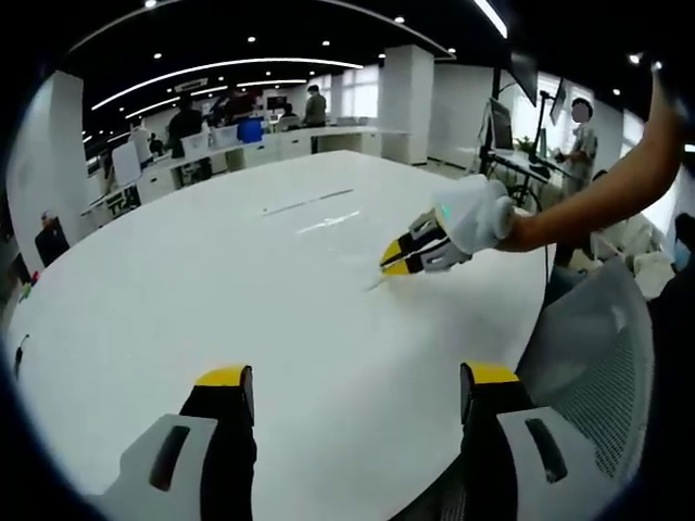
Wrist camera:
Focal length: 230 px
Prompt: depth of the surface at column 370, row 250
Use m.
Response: 0.41 m

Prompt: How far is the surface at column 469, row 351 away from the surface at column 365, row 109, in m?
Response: 5.67 m

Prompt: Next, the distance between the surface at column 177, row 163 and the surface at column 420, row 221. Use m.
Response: 2.36 m

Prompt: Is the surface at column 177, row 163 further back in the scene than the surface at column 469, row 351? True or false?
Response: true

